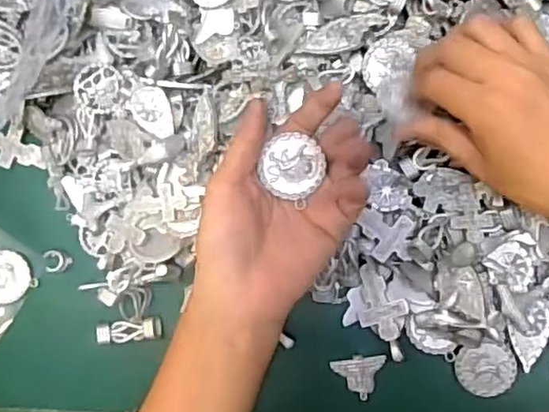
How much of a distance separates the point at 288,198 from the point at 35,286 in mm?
212

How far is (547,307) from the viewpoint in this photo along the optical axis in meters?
0.379

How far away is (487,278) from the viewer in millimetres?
381

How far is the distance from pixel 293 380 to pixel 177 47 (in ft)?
0.773

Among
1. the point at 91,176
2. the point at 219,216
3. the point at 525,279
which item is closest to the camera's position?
the point at 219,216

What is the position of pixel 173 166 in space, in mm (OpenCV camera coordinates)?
(-67, -26, 404)

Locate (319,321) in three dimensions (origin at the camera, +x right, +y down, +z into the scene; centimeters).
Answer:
(3.1, 7.8, 40.9)

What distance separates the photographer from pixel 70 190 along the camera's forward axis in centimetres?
43.2

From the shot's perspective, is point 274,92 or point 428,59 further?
point 274,92

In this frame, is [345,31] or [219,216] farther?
[345,31]

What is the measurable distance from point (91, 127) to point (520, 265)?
0.302 m

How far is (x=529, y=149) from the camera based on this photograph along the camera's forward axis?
30.5 cm

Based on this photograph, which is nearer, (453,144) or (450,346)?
(453,144)

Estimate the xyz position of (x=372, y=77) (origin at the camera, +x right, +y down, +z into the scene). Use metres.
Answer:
(0.063, -0.083, 0.387)

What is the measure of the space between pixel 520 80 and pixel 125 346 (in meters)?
0.300

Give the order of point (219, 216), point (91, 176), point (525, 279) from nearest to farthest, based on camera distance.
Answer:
point (219, 216) → point (525, 279) → point (91, 176)

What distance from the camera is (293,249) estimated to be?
328mm

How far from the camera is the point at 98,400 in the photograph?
41.8 cm

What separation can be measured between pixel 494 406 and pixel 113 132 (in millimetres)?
316

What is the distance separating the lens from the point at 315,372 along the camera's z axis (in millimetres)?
406

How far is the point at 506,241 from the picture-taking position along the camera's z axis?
0.378 m

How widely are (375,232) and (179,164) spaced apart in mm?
137

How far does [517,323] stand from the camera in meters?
0.371
